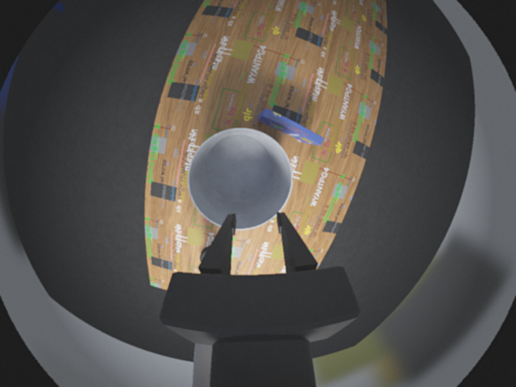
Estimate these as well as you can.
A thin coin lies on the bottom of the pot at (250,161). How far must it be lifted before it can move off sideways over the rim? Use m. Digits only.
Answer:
0.138
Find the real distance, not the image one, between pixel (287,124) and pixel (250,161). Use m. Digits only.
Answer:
0.142
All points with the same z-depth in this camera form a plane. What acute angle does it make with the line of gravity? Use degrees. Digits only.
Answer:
70
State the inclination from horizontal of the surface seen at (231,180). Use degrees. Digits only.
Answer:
0
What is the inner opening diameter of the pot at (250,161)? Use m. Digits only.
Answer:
0.181
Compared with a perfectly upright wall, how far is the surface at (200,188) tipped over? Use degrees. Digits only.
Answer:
2
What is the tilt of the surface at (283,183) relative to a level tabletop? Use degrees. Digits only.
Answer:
89
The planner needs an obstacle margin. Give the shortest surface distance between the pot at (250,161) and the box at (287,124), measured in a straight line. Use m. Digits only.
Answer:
0.034
